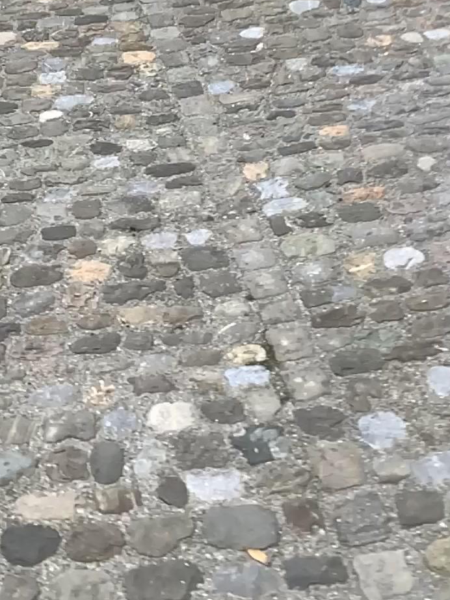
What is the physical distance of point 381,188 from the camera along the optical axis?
248cm

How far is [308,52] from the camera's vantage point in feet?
10.0

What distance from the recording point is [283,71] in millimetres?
2980

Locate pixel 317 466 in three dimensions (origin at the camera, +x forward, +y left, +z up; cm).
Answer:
(185, -16, -29)

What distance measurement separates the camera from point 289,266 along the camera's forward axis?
228 centimetres

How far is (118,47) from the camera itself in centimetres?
315

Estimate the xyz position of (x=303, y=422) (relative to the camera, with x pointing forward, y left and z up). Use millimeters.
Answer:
(1932, -141, -221)

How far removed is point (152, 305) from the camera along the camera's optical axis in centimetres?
219

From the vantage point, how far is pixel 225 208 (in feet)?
8.07

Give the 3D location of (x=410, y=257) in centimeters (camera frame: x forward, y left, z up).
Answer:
(227, -40, 9)

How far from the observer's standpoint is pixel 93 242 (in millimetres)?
2360

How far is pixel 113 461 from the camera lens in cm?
186
